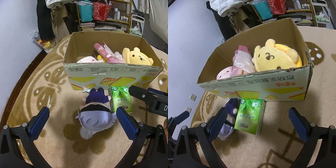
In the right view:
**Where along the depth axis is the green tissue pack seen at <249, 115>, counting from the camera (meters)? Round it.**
It's about 0.15 m away.

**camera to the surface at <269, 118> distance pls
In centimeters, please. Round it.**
Roughly 15 cm from the viewpoint.

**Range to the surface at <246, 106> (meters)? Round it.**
Roughly 0.16 m.

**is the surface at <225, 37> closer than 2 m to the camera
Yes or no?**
Yes.

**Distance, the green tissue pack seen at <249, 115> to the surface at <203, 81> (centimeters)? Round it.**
About 16 cm apart.

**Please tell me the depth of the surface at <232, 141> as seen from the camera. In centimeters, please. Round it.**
Approximately 16 cm.

